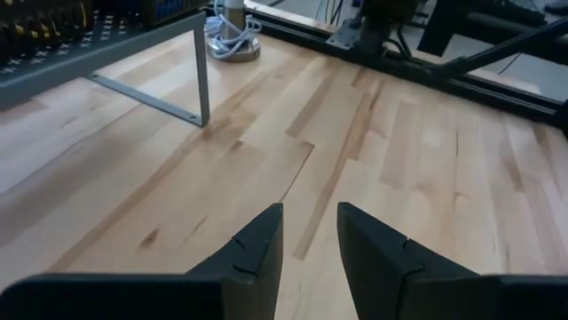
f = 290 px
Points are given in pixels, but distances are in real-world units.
Going straight from the point at column 185, row 122 to the point at column 486, row 264 covers 15 inches.
Compared with the point at column 33, row 205, the point at column 185, row 122 is farther from the lens by 4 inches.
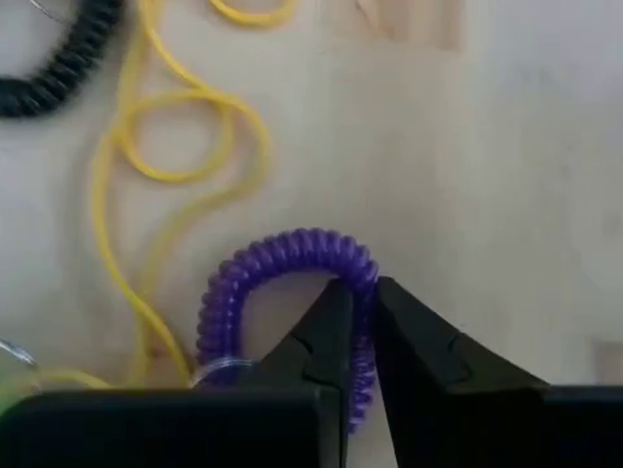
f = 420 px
Going straight from the point at column 0, row 128 to the point at column 506, row 220 covers 5 inches.
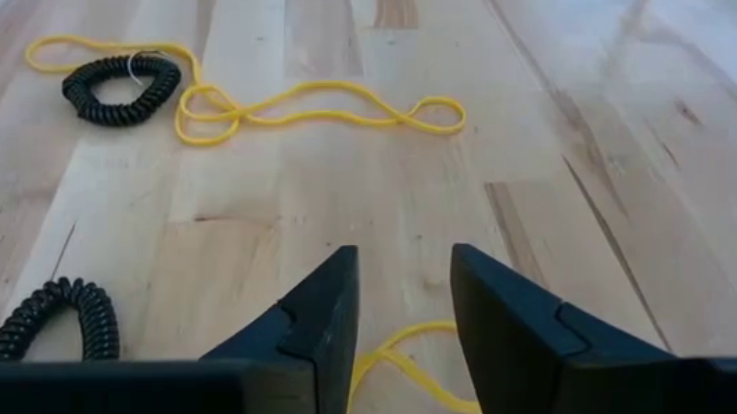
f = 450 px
Going straight from the point at column 133, row 54 to the point at column 668, row 266 covers 10 inches.
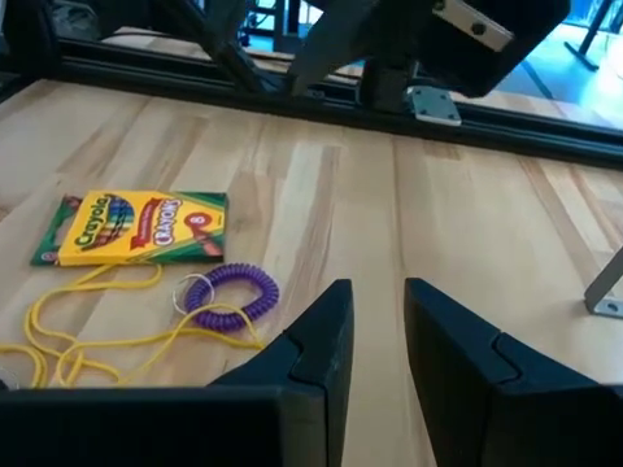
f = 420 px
Going straight from the point at column 325, row 279 to the point at column 357, row 391 covers 3 inches.
